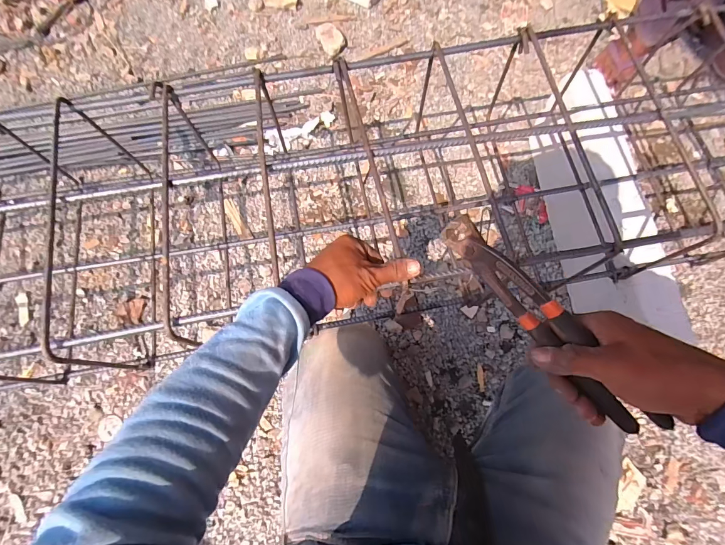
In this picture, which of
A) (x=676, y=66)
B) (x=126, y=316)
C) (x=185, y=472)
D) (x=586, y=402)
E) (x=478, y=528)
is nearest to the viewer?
(x=185, y=472)

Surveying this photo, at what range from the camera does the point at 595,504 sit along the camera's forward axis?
43.2 centimetres

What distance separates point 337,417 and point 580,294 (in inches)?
22.30

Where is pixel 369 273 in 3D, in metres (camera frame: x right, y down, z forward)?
(0.007, 0.001, 0.374)

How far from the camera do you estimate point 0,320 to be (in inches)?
29.79

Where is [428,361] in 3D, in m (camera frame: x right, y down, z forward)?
(0.139, 0.187, 0.763)

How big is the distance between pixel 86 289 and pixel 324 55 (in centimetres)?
83.9

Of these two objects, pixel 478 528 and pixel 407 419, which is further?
pixel 407 419

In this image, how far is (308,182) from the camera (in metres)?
0.892

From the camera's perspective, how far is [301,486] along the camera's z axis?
464mm

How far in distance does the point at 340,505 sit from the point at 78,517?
0.303 meters

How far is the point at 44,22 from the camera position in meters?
1.070

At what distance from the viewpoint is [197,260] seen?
2.704ft

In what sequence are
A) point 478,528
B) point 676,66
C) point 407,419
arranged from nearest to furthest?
1. point 478,528
2. point 407,419
3. point 676,66

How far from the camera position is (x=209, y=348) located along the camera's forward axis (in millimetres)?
282

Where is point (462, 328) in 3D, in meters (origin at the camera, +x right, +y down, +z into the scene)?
(0.215, 0.120, 0.776)

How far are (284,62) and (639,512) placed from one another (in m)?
1.303

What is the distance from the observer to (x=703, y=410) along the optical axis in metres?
0.239

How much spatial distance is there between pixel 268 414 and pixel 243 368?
1.691 feet

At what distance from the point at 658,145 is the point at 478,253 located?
0.941 metres

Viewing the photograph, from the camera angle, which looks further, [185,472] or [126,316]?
[126,316]

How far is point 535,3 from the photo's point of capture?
41.42 inches

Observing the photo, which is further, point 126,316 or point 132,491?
point 126,316
